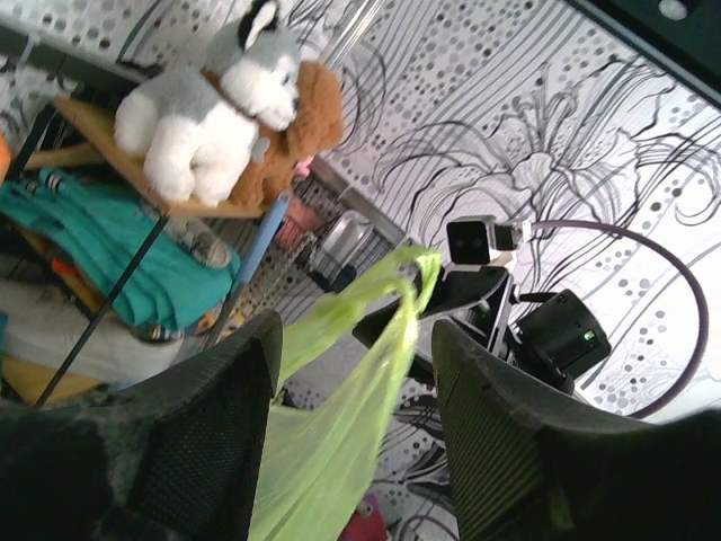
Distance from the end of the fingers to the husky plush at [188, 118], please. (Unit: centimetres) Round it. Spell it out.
forty-one centimetres

